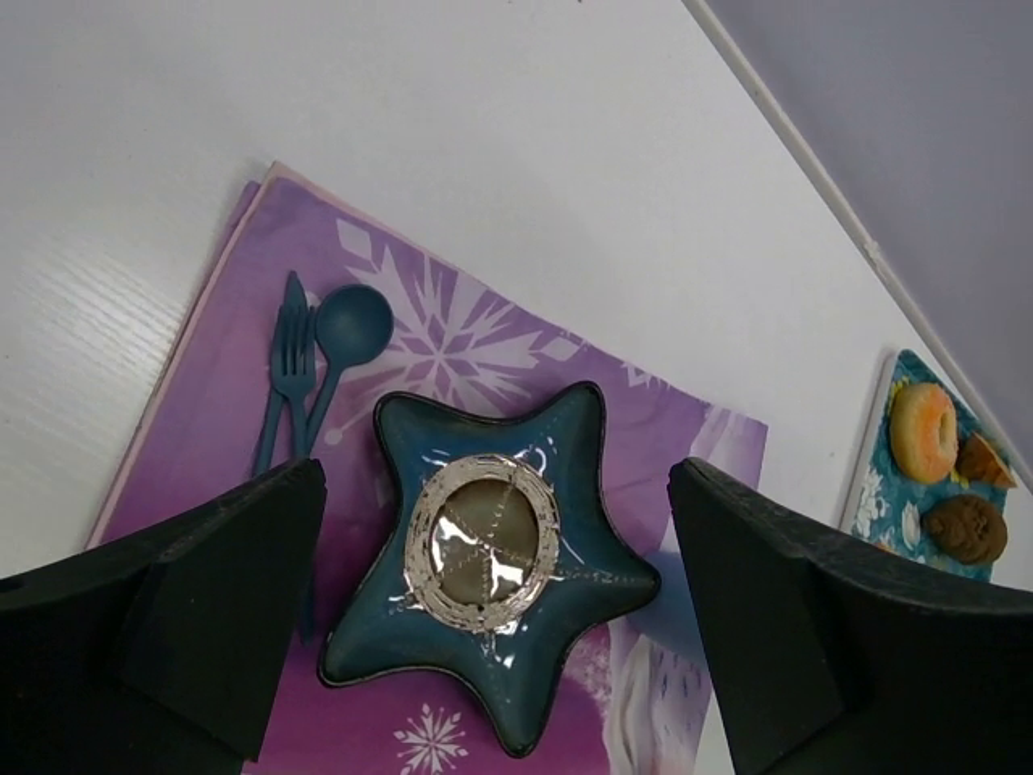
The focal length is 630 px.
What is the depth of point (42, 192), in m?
0.282
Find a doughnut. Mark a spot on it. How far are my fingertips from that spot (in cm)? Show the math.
Where the fingertips would meet: pixel (496, 465), depth ≈ 14.9 cm
Doughnut: pixel (924, 420), depth ≈ 59.6 cm
Ahead = object depth − fingertip depth = 59.6 − 14.9 = 44.7 cm
Right of the fingertips ≈ 39.0 cm
Down from the fingertips ≈ 0.7 cm
Straight-line distance = √(ahead² + right² + down²) = √(44.7² + 39.0² + 0.7²) = 59.3 cm
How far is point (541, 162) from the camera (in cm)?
41.9
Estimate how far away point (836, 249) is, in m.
0.591
